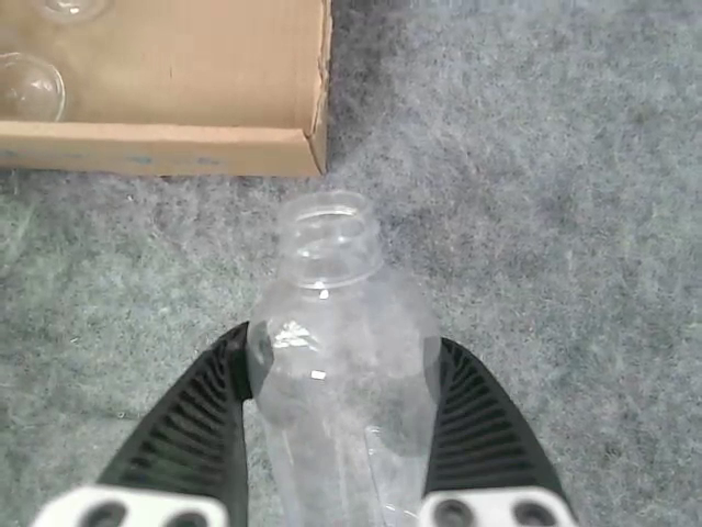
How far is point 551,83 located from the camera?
7.69 inches

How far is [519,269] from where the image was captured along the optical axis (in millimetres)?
194

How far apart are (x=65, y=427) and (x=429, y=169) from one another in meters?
0.179

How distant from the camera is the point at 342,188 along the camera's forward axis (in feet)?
0.651

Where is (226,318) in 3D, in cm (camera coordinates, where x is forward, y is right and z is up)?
(19.9, -5.4, -2.2)

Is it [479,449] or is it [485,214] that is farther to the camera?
[485,214]

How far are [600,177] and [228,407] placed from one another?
0.537 feet

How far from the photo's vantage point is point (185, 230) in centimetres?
20.0

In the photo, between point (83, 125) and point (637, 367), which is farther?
point (637, 367)

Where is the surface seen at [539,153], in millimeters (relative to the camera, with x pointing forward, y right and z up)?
(195, 70, 44)

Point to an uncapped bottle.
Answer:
(330,298)

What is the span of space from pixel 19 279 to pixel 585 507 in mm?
242

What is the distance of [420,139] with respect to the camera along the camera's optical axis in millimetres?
197

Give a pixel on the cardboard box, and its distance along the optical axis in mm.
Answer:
(166, 148), 157 mm

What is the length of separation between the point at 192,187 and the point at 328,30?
85mm

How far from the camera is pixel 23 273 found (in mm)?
203

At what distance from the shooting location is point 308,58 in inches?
7.85

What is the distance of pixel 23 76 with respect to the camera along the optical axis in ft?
0.667

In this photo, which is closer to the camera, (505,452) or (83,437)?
(505,452)
